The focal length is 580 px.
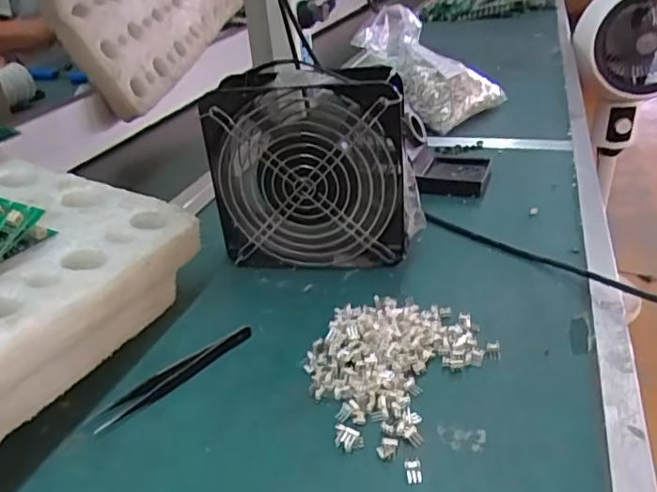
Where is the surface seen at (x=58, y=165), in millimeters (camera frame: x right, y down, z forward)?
(-330, -98, 706)

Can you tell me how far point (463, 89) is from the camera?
0.759 meters

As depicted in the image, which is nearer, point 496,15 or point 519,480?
point 519,480

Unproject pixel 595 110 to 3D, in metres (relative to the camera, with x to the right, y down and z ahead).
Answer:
(0.646, -0.329, 1.395)

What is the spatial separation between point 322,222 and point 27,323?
22.6 cm

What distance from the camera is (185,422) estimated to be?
1.111 feet

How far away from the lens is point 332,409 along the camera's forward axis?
0.336 m

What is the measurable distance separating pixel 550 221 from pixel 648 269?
1.431 meters

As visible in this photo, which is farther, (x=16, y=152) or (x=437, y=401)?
(x=16, y=152)

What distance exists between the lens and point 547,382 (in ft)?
1.142

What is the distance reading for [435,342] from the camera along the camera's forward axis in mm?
375

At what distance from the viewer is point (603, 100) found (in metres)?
1.387

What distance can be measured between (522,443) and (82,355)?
0.856 ft

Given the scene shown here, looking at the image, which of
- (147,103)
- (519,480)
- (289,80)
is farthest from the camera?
(147,103)

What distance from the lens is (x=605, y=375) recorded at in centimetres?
34.2

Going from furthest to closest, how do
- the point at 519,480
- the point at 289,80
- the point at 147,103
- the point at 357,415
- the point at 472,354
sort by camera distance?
the point at 147,103 → the point at 289,80 → the point at 472,354 → the point at 357,415 → the point at 519,480

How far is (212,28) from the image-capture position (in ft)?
3.307

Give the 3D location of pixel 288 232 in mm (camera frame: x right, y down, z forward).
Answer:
(-33, -11, 465)

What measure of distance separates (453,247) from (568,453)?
8.57 inches

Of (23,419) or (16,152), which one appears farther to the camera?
(16,152)

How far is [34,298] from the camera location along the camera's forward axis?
12.44 inches

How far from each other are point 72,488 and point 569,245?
1.302ft

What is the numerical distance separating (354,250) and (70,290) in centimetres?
21.8
